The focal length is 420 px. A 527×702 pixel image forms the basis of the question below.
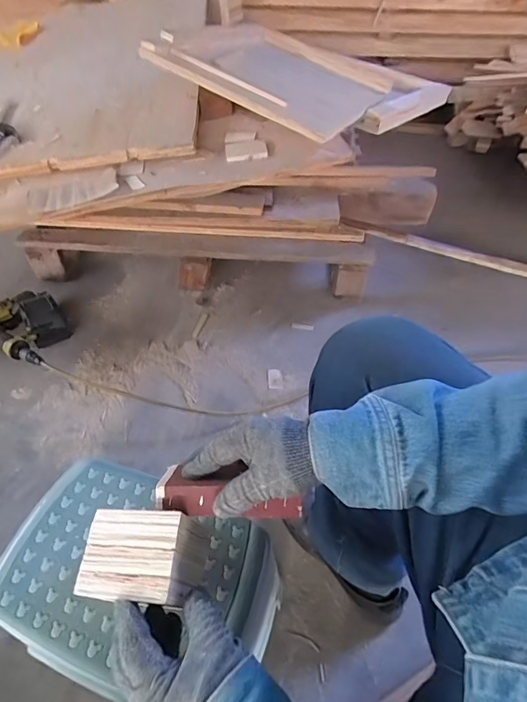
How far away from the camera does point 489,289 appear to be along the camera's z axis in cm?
125.1

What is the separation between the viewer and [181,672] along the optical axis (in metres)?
0.301

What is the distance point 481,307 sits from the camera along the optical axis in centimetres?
126.4

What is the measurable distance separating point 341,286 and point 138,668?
1.026 metres

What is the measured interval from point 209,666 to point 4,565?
0.317 m

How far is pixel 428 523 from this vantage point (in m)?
0.407

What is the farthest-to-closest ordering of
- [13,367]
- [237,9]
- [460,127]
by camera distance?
[460,127]
[237,9]
[13,367]

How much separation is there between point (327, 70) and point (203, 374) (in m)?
0.951

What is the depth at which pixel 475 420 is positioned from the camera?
35.5 cm

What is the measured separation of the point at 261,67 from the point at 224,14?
1.486 feet

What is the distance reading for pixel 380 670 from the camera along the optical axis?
654 mm

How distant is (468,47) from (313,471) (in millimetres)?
2104

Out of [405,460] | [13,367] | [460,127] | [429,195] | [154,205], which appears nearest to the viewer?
[405,460]

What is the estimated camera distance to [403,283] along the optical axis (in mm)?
1216

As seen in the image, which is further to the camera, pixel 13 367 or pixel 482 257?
pixel 482 257

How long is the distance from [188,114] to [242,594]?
105.6cm

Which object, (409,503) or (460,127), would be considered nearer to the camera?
(409,503)

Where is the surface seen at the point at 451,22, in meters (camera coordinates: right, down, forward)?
(0.746, -1.307, 1.748)

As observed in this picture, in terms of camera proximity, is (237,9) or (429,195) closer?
(429,195)

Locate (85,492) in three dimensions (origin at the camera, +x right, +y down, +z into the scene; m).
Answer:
(-0.236, 0.188, 0.534)

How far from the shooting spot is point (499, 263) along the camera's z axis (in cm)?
124.7

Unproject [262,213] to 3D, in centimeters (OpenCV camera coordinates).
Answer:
(-0.3, -31.9, 98.2)

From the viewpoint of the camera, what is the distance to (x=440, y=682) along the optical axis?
35.2 cm
